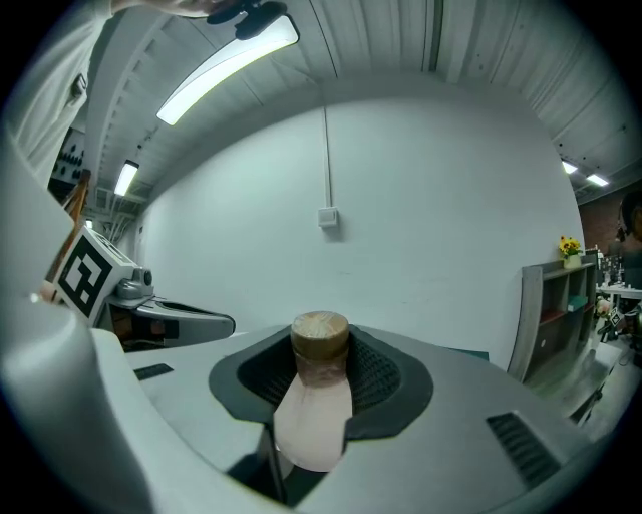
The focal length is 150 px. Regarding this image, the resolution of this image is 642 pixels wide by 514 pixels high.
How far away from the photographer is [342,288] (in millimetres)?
701

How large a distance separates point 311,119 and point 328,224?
0.793m

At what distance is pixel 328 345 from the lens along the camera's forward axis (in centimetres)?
8.1

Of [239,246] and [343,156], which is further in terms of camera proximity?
[239,246]

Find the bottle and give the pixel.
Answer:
(310, 411)

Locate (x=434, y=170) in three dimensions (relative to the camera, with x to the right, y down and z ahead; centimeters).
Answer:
(56.6, -42.6, 59.8)

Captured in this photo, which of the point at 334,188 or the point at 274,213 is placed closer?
the point at 334,188

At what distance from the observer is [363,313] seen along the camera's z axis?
66.3 cm

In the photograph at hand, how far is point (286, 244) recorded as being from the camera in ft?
2.642

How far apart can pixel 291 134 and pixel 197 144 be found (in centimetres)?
154.4

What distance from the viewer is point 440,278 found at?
0.573m

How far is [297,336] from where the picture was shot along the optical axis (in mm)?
84

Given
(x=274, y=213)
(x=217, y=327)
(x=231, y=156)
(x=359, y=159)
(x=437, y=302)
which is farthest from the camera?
(x=231, y=156)

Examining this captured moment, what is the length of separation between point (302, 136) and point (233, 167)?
613 millimetres

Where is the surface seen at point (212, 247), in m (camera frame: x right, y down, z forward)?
(-0.836, -0.058, 1.005)

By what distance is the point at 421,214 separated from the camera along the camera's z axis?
61.5 centimetres

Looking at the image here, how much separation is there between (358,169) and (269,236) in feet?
2.007

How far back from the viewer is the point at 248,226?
89.9 cm
